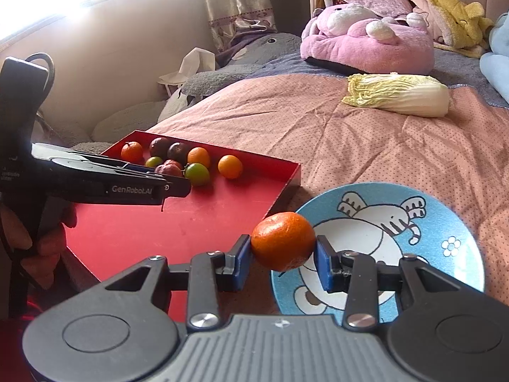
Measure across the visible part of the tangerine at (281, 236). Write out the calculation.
Physical size: about 2.9 cm
Endpoints: (274, 214), (292, 268)
Apparent size = sqrt((292 - 274)^2 + (268 - 214)^2) = 57 px
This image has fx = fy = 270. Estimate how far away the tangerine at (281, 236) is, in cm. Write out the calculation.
Distance = focal length * physical size / apparent size = 270 * 2.9 / 57 = 13.7 cm
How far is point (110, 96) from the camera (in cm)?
106.8
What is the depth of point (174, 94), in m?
1.039
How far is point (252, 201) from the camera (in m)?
0.317
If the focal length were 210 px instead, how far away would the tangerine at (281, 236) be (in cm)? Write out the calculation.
Distance = focal length * physical size / apparent size = 210 * 2.9 / 57 = 10.7 cm
